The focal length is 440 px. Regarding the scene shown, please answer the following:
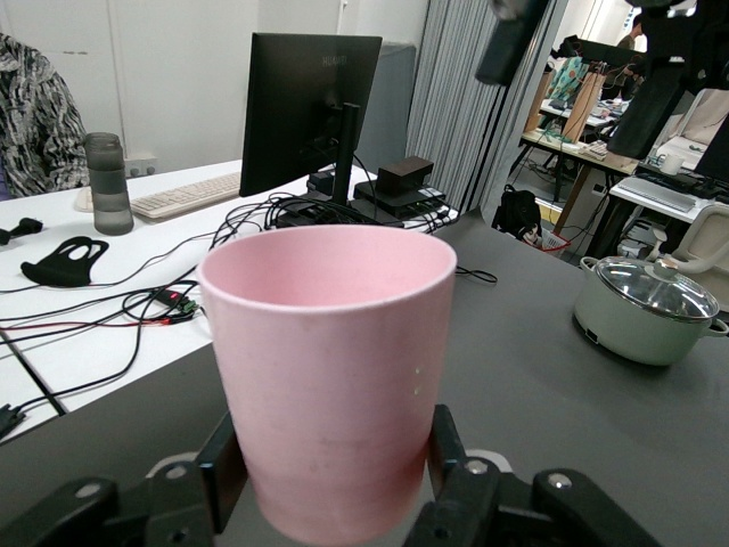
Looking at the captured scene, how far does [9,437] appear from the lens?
0.56 m

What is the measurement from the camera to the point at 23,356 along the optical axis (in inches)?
26.33

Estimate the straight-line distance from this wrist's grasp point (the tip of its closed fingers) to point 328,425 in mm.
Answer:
64

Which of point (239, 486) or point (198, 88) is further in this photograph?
point (198, 88)

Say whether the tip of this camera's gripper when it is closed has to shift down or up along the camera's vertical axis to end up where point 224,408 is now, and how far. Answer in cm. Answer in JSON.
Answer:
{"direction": "down", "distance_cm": 13.0}

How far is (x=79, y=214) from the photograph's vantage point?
1.03 metres

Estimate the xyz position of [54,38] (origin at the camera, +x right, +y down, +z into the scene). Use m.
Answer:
(-1.264, -0.965, 1.763)

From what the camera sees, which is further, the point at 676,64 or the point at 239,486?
the point at 676,64

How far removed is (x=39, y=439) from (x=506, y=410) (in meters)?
0.68

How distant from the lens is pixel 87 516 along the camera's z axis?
98 mm

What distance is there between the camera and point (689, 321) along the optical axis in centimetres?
83.5

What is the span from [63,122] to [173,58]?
1.01 meters

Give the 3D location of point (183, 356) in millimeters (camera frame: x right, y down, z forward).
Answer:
(-302, 128, 720)

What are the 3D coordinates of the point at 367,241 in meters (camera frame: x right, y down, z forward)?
(0.000, -0.013, 0.154)

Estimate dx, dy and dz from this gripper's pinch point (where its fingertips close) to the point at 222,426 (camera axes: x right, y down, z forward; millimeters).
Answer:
(-36, -15, -24)

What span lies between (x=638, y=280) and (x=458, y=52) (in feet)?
5.97

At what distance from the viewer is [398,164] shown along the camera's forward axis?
1.36 meters

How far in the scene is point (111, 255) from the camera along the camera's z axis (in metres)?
0.92

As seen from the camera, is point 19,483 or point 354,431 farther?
point 19,483

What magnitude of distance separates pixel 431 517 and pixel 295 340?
0.04m

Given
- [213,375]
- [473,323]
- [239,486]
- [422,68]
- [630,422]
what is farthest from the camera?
[422,68]

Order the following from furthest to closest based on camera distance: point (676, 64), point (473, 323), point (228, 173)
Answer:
point (228, 173)
point (473, 323)
point (676, 64)

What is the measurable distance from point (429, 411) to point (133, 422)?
1.999 ft

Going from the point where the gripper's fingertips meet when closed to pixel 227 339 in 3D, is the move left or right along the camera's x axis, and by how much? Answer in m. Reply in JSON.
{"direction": "left", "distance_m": 0.022}

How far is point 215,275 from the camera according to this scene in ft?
0.40

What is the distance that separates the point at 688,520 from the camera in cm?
63.0

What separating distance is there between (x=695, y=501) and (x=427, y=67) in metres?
2.35
